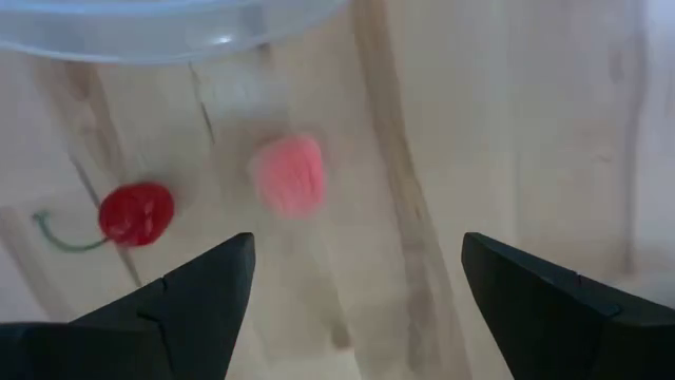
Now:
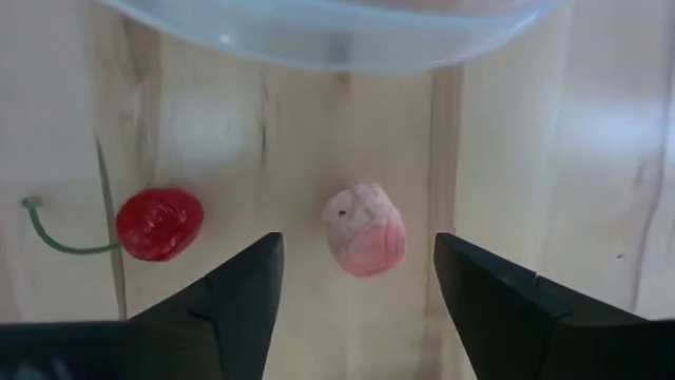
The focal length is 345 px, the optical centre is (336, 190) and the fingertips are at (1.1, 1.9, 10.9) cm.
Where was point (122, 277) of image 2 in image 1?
[129, 258]
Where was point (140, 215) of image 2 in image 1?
[116, 212]
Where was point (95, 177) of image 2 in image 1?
[81, 187]
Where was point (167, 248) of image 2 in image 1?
[147, 234]
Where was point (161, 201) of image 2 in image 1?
[131, 196]
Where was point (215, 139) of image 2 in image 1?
[165, 130]
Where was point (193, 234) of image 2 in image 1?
[168, 218]
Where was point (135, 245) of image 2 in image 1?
[120, 236]
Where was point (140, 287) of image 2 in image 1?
[146, 264]
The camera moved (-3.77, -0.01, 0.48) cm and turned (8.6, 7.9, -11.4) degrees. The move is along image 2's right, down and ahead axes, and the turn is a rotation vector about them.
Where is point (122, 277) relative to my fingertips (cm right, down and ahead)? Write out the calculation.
Same point in image 1: (129, 258)
Lens distortion: small
Corrected for the turn = (129, 258) rotated by (-8.6, -7.9, 11.4) degrees = (32, 269)
Shift in x = 32 - 122 = -90 px
Pixels from centre = 32 - 336 = -304 px
Depth = (focal length · move right - pixels from centre · move ahead) / shift = (345 · (-3.77) - (-304) · 0.48) / (-90) = (-1300.65 - (-145.92)) / (-90) = -1154.73 / (-90) = 12.8 cm
Right of the camera = (x - centre x) · depth / focal length = (122 - 336) · 12.8 / 345 = -7.9 cm
Down from the camera = (y - centre y) · depth / focal length = (277 - 190) · 12.8 / 345 = 3.2 cm
Offset = (right, down, depth) - fingertips = (-7.9, 3.2, 12.8) - (1.1, 1.9, 10.9) = (-9.0, 1.3, 1.9) cm
If I closed now, would that point be between the fingertips? no
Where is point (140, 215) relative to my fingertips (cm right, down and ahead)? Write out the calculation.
Same point in image 1: (116, 212)
Lens distortion: small
Corrected for the turn = (116, 212) rotated by (-8.6, -7.9, 11.4) degrees = (34, 215)
Shift in x = 34 - 140 = -106 px
Pixels from centre = 34 - 336 = -302 px
Depth = (focal length · move right - pixels from centre · move ahead) / shift = (345 · (-3.77) - (-302) · 0.48) / (-106) = (-1300.65 - (-144.96)) / (-106) = -1155.69 / (-106) = 10.9 cm
Right of the camera = (x - centre x) · depth / focal length = (140 - 336) · 10.9 / 345 = -6.2 cm
Down from the camera = (y - centre y) · depth / focal length = (215 - 190) · 10.9 / 345 = 0.8 cm
Offset = (right, down, depth) - fingertips = (-6.2, 0.8, 10.9) - (1.1, 1.9, 10.9) = (-7.3, -1.1, 0.0) cm
If I closed now, would that point be between the fingertips? no
